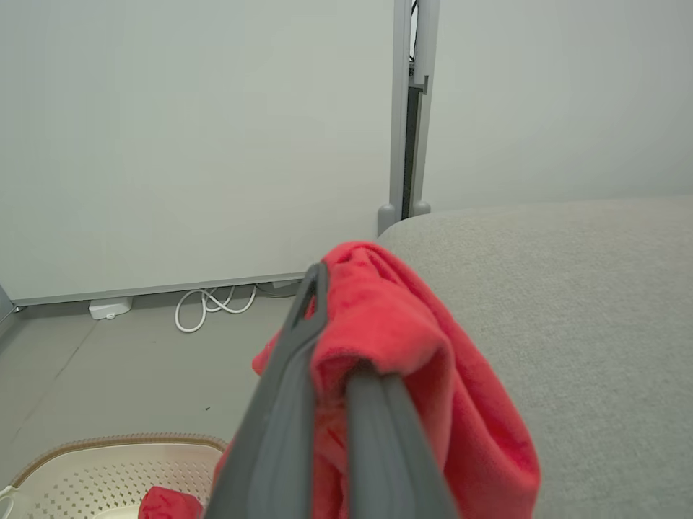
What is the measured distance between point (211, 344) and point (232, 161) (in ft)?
1.328

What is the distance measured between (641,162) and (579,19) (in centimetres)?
37.0

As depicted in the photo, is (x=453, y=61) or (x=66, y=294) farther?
(x=66, y=294)

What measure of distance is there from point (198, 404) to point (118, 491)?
19.4 centimetres

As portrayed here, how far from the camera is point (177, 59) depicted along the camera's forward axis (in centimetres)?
59.0

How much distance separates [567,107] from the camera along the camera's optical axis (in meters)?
0.709

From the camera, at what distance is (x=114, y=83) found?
1.958 ft

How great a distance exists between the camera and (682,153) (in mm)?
789

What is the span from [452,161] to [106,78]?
67.7 centimetres

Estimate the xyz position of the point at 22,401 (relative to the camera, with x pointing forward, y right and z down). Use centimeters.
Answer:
(66.2, -65.5, 28.8)

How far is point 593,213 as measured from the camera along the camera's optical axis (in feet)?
1.531

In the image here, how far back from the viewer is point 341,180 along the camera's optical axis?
2.457 ft

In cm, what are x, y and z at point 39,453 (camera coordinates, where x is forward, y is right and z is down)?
(57.3, -53.6, 34.0)

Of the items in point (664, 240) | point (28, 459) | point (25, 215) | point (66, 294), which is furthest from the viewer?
point (66, 294)

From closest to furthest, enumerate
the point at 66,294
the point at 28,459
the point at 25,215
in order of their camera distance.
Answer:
the point at 28,459 < the point at 25,215 < the point at 66,294

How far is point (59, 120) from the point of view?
24.21 inches

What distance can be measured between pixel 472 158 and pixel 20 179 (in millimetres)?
929

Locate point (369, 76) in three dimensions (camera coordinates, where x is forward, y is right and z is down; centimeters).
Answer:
(64.4, 4.2, -33.8)

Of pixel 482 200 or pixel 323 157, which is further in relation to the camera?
pixel 482 200

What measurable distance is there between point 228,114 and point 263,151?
9.2 cm

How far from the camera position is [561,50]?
2.122ft

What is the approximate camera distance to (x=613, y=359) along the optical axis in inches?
10.42

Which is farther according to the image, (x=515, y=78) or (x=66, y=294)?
(x=66, y=294)
